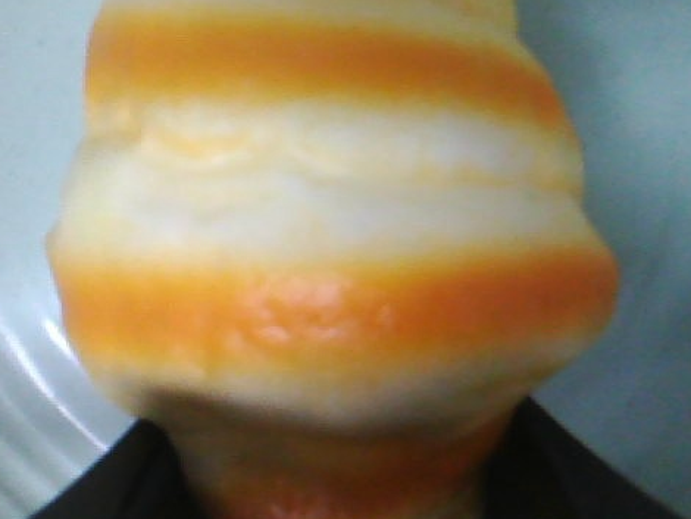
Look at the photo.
How far are the surface at column 488, row 125 and the surface at column 291, row 446 from each other?

4.4 cm.

How far is the surface at column 625, row 309 from me, looking through this camera?

13.1 cm.

I want to know how far the surface at column 302, row 143 is from the camera.

8.0 cm.

